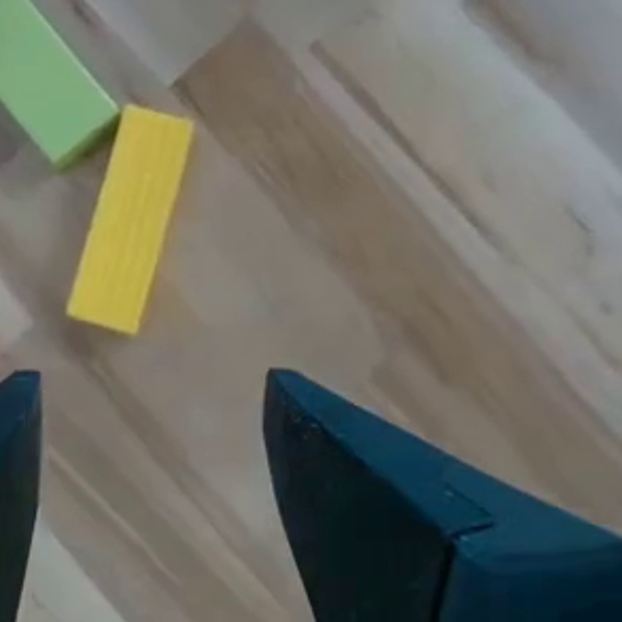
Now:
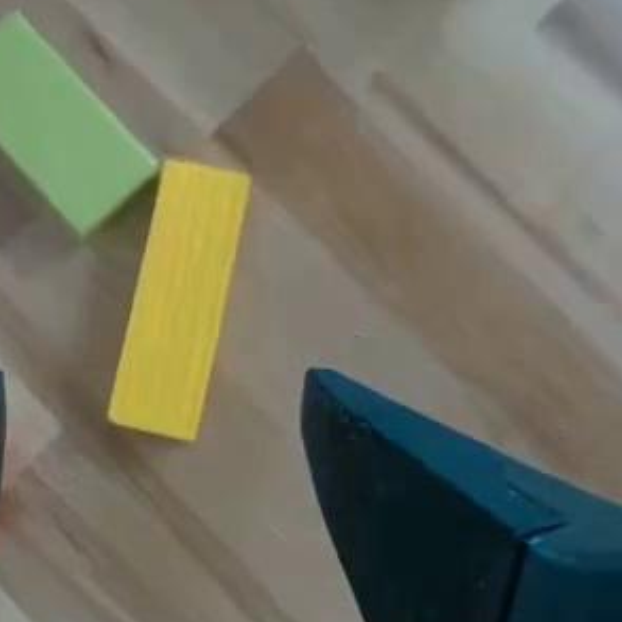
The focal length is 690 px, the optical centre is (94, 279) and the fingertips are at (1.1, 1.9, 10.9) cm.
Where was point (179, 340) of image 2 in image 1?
[126, 252]
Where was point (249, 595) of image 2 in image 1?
[175, 463]
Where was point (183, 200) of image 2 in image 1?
[137, 140]
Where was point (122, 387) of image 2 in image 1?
[79, 289]
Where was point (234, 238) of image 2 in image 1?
[177, 175]
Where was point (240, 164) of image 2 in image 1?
[192, 112]
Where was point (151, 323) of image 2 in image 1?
[105, 240]
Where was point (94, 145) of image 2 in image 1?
[67, 93]
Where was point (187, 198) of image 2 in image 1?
[140, 138]
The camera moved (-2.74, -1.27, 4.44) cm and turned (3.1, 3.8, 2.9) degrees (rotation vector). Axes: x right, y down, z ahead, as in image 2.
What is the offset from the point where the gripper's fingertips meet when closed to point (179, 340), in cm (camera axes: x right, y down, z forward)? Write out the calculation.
Same point in image 1: (126, 252)
Lens distortion: small
Without the rotation = (126, 252) rotated by (-3.1, -3.8, -2.9) degrees = (80, 289)
Shift in x = 80 - 179 = -99 px
Pixels from centre = 80 - 94 = -14 px
Depth = (focal length · move right - pixels from centre · move ahead) / shift = (690 · (-2.74) - (-14) · 4.44) / (-99) = (-1890.6 - (-62.16)) / (-99) = -1828.44 / (-99) = 18.5 cm
Right of the camera = (x - centre x) · depth / focal length = (179 - 94) · 18.5 / 690 = 2.3 cm
Down from the camera = (y - centre y) · depth / focal length = (340 - 279) · 18.5 / 690 = 1.6 cm
From the fingertips = (right, down, depth) - fingertips = (2.3, 1.6, 18.5) - (1.1, 1.9, 10.9) = (1.2, -0.3, 7.6) cm
Is that point where the fingertips would close? no
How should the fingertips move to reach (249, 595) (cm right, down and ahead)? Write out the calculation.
Same point in image 1: (175, 463)
Lens distortion: small
Without the rotation = (175, 463) rotated by (-3.1, -3.8, -2.9) degrees = (140, 499)
Shift in x = 140 - 249 = -109 px
Pixels from centre = 140 - 94 = 46 px
Depth = (focal length · move right - pixels from centre · move ahead) / shift = (690 · (-2.74) - 46 · 4.44) / (-109) = (-1890.6 - 204.24) / (-109) = -2094.84 / (-109) = 19.2 cm
Right of the camera = (x - centre x) · depth / focal length = (249 - 94) · 19.2 / 690 = 4.3 cm
Down from the camera = (y - centre y) · depth / focal length = (595 - 279) · 19.2 / 690 = 8.8 cm
From the fingertips = (right, down, depth) - fingertips = (4.3, 8.8, 19.2) - (1.1, 1.9, 10.9) = (3.2, 6.9, 8.3) cm
Is that point where the fingertips would close? no
